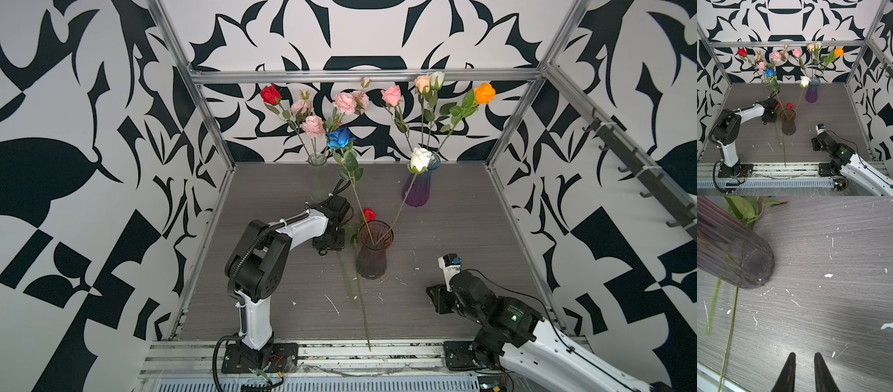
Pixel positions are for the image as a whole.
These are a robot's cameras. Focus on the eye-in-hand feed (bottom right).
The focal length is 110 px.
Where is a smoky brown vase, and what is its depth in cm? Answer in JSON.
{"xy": [715, 246], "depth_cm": 15.4}
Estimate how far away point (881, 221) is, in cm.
17.1
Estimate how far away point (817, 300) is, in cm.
18.4
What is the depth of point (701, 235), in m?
0.14
